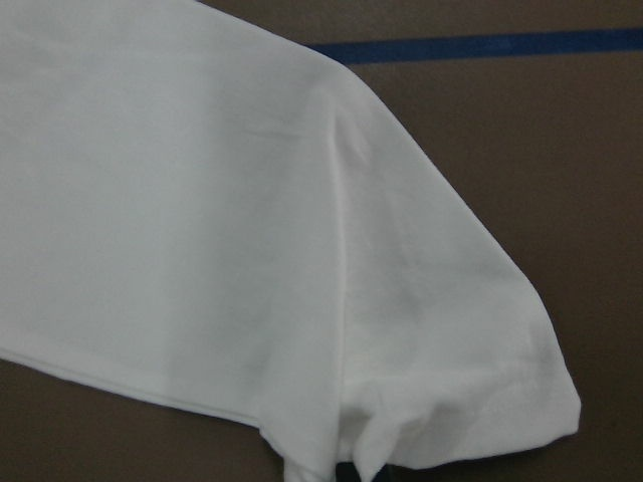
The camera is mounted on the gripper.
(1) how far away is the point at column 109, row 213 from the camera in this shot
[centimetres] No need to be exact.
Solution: 20 cm
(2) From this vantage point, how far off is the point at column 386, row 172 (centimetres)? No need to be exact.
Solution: 19 cm
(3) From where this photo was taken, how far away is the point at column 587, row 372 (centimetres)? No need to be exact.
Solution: 17 cm
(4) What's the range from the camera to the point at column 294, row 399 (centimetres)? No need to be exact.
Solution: 17 cm
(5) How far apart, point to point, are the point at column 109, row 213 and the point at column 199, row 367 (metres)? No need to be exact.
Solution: 0.08 m
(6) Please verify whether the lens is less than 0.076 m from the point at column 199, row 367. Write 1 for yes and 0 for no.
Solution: 0
